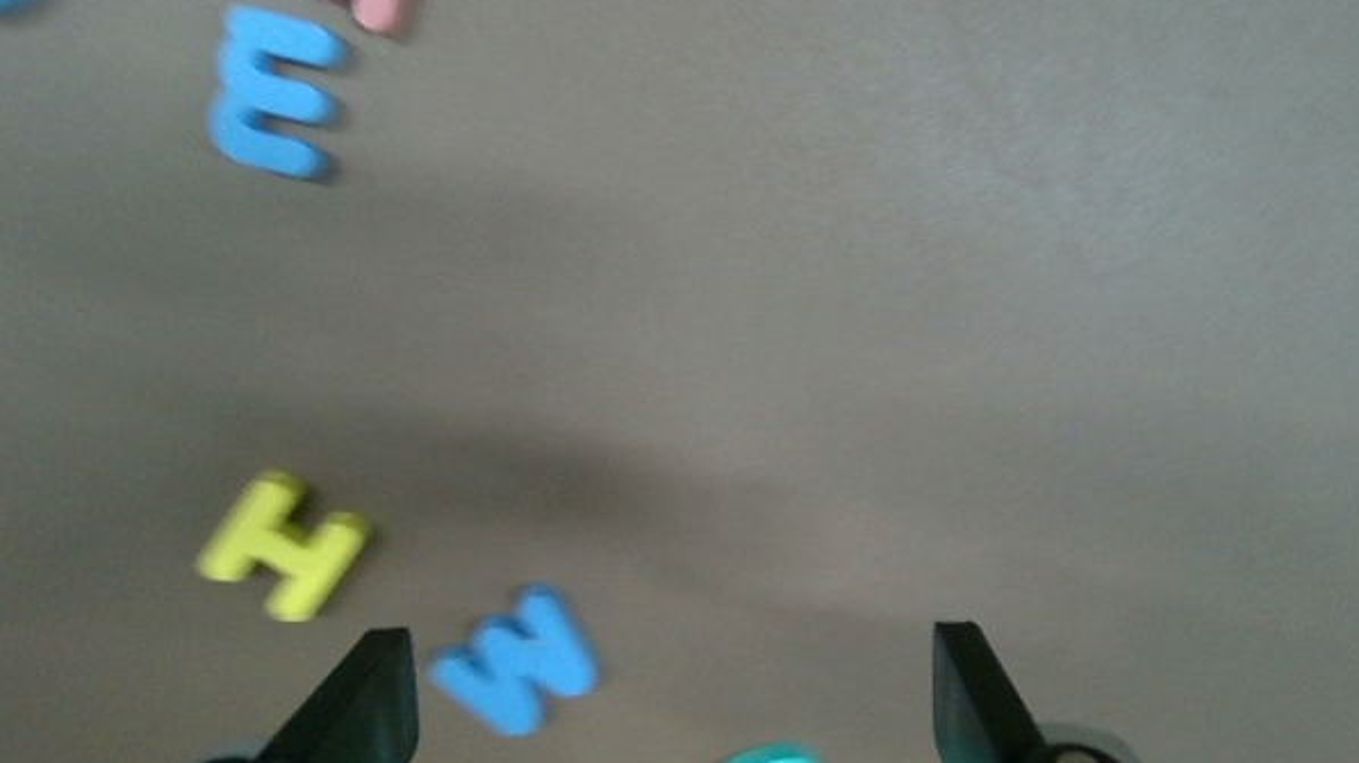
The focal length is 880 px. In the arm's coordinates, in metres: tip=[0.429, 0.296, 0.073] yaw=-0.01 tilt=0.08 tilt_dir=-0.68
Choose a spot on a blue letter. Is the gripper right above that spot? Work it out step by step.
Blue letter: at (260, 37)
Going straight down, the gripper lands at: (673, 484)
Gap right in the picture ~ -0.097 m
Gap up in the picture ~ 0.118 m
Picture right, in the arm's axes = (cos(yaw), sin(yaw)) = (cos(-0.01), sin(-0.01)) = (1.000, -0.010)
Picture up, in the arm's axes = (-sin(yaw), cos(yaw)) = (0.010, 1.000)
Move = gap right * picture right + gap up * picture up = -0.097 * (1.000, -0.010) + 0.118 * (0.010, 1.000) = (-0.096, 0.119) m
New position = tip + move = (0.429, 0.296) + (-0.096, 0.119) = (0.333, 0.415) m
Distance to move = sqrt((-0.096)**2 + 0.119**2) = 0.153 m
Lined up (within 0.02 m)? 0.153 >= 0.02, so no
